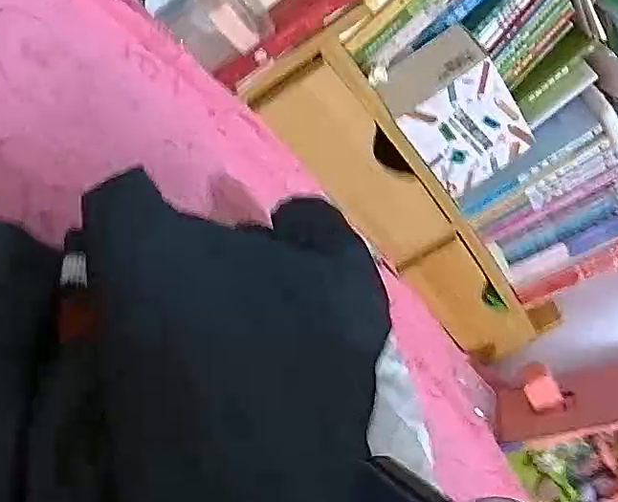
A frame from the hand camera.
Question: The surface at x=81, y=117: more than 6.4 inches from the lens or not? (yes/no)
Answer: Yes.

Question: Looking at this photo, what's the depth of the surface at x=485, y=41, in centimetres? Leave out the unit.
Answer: 61.0

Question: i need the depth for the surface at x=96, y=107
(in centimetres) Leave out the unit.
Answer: 31.1

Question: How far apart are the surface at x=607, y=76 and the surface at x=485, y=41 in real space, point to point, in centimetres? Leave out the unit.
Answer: 14.0

